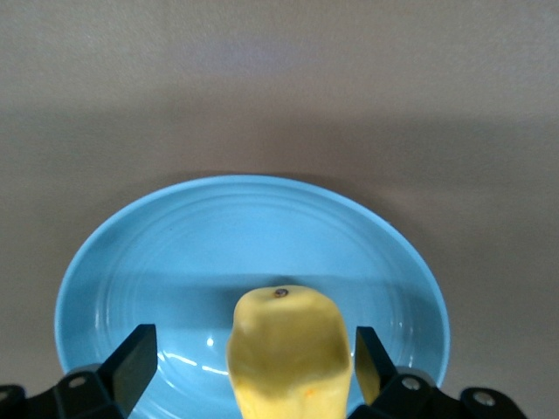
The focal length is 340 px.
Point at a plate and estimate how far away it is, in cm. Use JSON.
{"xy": [171, 262], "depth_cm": 17.4}
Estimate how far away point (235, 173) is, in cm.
16.2
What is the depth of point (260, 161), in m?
0.159
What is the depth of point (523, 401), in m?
0.202
